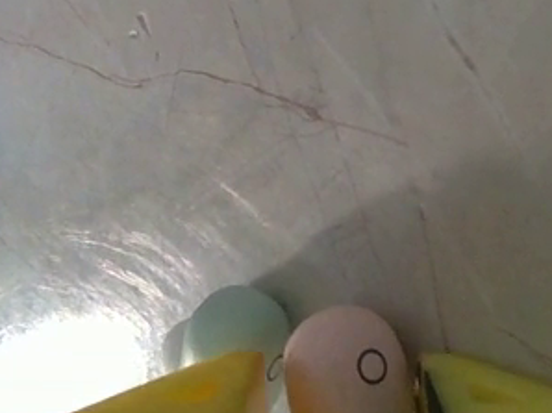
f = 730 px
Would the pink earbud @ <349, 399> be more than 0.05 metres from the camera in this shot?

Yes.

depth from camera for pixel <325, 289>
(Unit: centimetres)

10.3 centimetres.

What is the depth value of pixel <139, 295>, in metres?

0.138 metres.

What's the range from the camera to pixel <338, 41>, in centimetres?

8.6 centimetres.

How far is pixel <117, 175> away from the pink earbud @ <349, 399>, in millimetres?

63 millimetres.

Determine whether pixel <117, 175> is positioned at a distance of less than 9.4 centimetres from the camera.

No.

